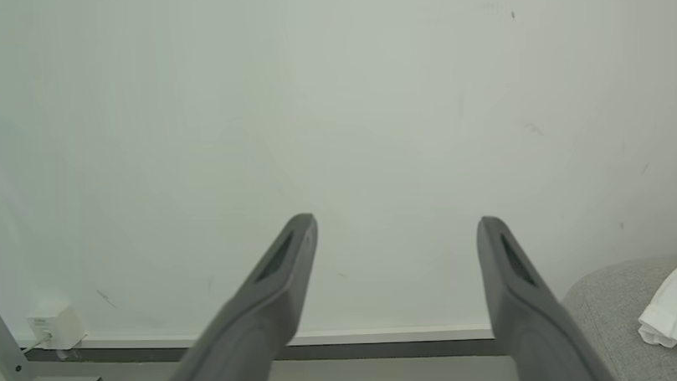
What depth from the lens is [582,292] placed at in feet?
1.246

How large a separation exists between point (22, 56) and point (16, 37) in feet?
0.102

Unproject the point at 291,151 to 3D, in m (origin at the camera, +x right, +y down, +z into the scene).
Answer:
(-0.075, -0.063, 0.691)

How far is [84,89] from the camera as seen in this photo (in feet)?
2.485

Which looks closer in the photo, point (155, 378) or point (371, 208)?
point (371, 208)

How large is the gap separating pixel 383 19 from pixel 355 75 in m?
0.088

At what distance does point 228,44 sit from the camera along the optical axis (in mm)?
654

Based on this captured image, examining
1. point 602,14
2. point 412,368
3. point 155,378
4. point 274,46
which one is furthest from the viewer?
point 155,378

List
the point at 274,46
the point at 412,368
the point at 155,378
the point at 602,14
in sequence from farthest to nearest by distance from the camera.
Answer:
the point at 155,378, the point at 412,368, the point at 274,46, the point at 602,14

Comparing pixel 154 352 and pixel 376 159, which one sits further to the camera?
pixel 154 352

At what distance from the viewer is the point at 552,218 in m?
0.605

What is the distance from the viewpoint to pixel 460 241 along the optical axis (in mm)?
664

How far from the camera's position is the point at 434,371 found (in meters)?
0.735

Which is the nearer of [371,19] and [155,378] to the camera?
[371,19]

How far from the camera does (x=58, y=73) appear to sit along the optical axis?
0.760 m

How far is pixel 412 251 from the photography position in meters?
0.697

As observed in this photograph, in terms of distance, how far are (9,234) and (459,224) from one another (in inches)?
36.70

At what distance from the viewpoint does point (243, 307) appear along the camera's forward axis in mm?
82

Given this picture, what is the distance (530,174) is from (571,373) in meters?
0.592

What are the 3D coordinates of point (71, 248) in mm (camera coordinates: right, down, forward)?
(-539, 119, 911)

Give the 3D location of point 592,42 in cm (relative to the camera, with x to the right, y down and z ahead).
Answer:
(33.6, -20.0, 50.3)

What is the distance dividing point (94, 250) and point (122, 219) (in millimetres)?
115

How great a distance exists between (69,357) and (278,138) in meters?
0.782
